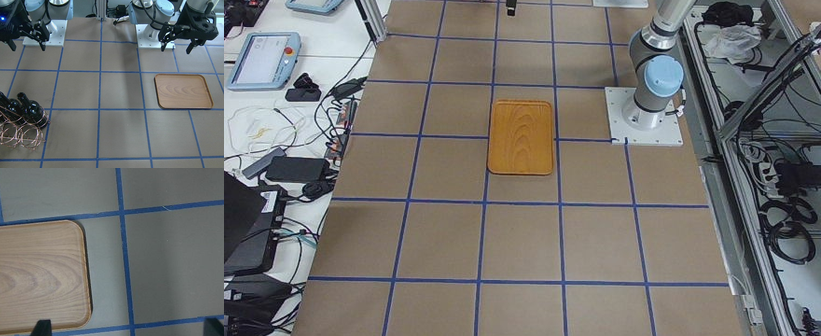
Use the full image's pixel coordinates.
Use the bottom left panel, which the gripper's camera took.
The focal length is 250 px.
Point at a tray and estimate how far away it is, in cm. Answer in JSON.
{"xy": [7, 278], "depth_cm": 51.4}
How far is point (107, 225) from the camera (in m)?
0.507
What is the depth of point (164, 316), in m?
0.525
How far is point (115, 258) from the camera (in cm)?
51.4
